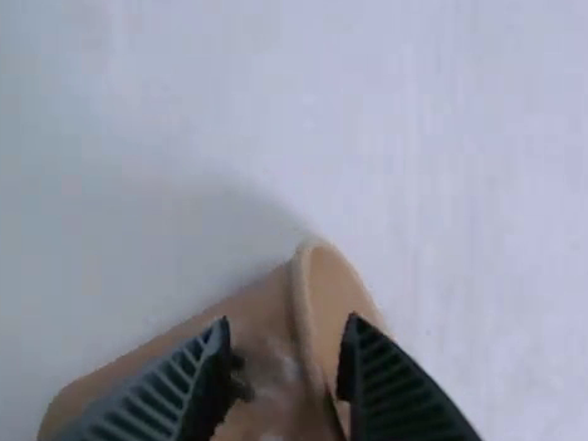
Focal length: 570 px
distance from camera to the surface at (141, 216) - 7.1 in
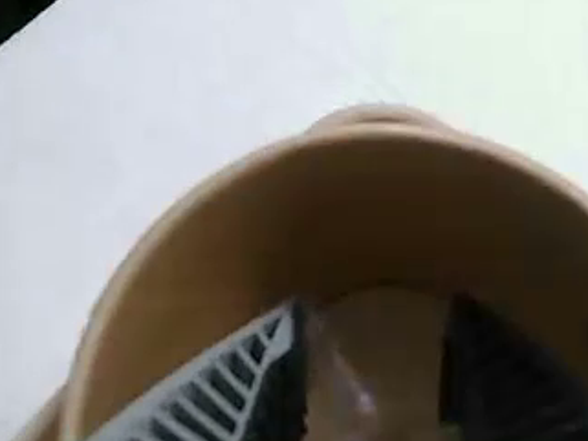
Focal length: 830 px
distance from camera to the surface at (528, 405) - 4.1 in
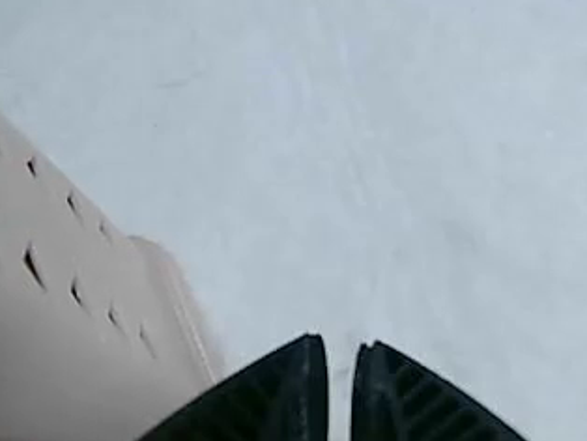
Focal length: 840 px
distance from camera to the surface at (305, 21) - 10.2 in
